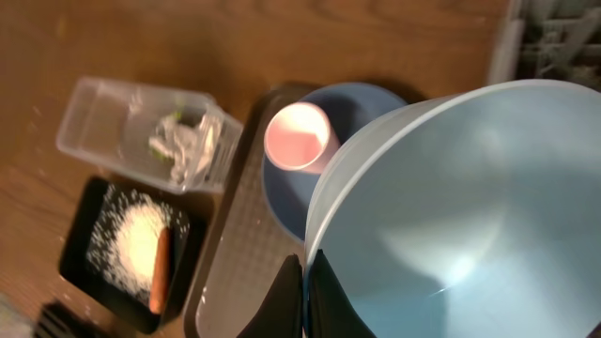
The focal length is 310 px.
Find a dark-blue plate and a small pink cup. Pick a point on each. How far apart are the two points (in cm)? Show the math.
Dark-blue plate: at (353, 102), depth ≈ 39.1 cm
Small pink cup: at (301, 140), depth ≈ 34.3 cm
Offset in the image plane ≈ 8.5 cm
Depth offset = 39.1 - 34.3 = 4.8 cm
Distance = √(offset in the image plane² + depth offset²) = √(8.5² + 4.8²) = 9.8 cm
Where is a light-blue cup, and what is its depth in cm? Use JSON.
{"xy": [433, 262], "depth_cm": 14.5}
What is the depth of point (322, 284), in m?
0.075
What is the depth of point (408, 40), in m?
0.406
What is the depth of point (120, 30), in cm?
67.9
